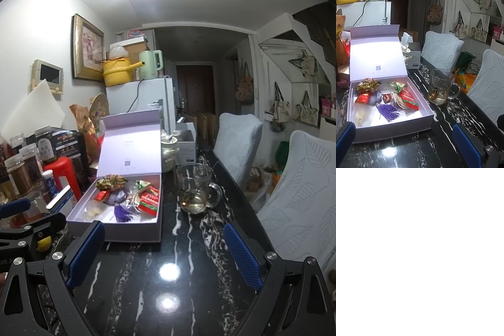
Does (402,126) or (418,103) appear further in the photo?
(418,103)

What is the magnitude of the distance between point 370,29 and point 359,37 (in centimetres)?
6.2

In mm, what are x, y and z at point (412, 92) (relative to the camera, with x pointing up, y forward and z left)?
(-30, 432, 27)

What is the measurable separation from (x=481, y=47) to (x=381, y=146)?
2.39 meters

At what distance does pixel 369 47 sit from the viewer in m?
0.46

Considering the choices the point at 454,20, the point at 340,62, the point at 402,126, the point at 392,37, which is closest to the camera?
the point at 402,126

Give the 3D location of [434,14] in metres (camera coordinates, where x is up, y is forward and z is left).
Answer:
(1.386, 2.101, -0.331)

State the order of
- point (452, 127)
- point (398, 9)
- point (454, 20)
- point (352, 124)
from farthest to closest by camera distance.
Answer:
point (398, 9) → point (454, 20) → point (452, 127) → point (352, 124)

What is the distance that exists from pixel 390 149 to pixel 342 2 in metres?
1.13

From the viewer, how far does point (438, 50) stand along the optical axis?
90.8cm

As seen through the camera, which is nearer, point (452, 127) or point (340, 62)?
point (452, 127)

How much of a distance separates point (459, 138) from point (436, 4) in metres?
2.62

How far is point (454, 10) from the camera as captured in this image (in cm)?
182.3

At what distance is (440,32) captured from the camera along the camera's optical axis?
213.4cm

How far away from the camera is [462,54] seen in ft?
6.90

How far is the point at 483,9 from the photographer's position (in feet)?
6.60

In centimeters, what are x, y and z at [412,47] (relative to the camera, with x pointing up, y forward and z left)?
(19.4, 61.5, 3.7)

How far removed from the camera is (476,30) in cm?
218.6

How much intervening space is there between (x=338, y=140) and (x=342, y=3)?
1.16 metres

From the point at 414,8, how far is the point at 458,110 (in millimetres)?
3720

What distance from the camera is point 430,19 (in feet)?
7.25

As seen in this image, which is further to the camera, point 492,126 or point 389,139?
point 492,126

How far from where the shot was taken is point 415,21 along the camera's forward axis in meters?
3.32
